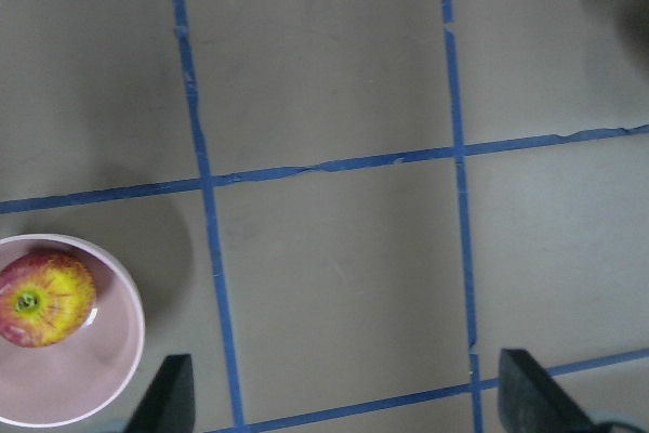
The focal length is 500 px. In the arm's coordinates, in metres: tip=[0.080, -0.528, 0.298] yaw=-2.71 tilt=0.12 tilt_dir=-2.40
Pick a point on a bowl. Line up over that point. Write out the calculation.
Bowl: at (119, 354)
Where the gripper would land: (282, 228)
Offset right in the picture: about -0.142 m
Offset up in the picture: about -0.098 m
Picture right, in the arm's axes = (cos(yaw), sin(yaw)) = (cos(-2.71), sin(-2.71)) = (-0.908, -0.418)
Picture up, in the arm's axes = (-sin(yaw), cos(yaw)) = (0.418, -0.908)
Move = offset right * picture right + offset up * picture up = -0.142 * (-0.908, -0.418) + (-0.098) * (0.418, -0.908) = (0.088, 0.148) m
Goal = tip + move = (0.080, -0.528) + (0.088, 0.148) = (0.168, -0.380) m
Distance to move = sqrt(0.088^2 + 0.148^2) = 0.172 m
Lined up already (within 0.02 m)? 0.172 >= 0.02, so no
